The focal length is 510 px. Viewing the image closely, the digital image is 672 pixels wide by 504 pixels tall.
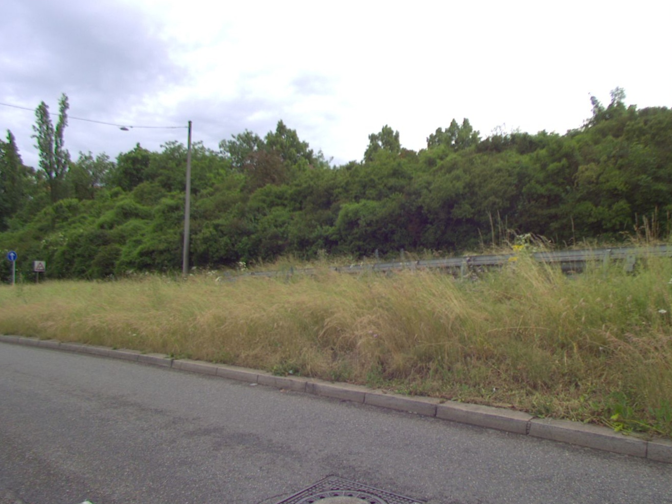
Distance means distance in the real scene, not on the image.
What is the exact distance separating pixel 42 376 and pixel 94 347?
2.85 metres

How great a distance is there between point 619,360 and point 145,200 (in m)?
56.5

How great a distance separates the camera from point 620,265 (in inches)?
279

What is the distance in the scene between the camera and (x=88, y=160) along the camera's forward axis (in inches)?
3151

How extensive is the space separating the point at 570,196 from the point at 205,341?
18856 millimetres

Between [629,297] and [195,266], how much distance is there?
113ft

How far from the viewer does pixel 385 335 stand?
21.3ft

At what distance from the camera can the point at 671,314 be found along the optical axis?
568cm

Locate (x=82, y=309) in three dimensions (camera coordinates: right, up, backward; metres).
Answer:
(-6.49, -1.43, -13.52)

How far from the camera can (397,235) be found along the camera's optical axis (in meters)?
28.5

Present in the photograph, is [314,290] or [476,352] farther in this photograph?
[314,290]

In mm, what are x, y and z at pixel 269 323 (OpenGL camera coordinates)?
(-1112, -1171, -8676)

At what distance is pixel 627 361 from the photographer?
5.14m

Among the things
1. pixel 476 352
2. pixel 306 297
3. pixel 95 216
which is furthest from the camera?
pixel 95 216

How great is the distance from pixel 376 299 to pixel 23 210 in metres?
89.2

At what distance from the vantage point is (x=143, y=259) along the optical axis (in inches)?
1632

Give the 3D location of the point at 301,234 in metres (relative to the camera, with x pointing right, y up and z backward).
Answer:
(-2.10, 1.07, -32.14)

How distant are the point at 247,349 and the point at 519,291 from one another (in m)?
4.41

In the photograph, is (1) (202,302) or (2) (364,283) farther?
(1) (202,302)

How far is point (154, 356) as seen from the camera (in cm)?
951

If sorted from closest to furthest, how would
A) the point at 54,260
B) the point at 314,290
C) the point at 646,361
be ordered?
the point at 646,361 < the point at 314,290 < the point at 54,260

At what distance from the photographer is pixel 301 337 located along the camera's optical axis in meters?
8.41

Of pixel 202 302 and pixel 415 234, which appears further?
pixel 415 234
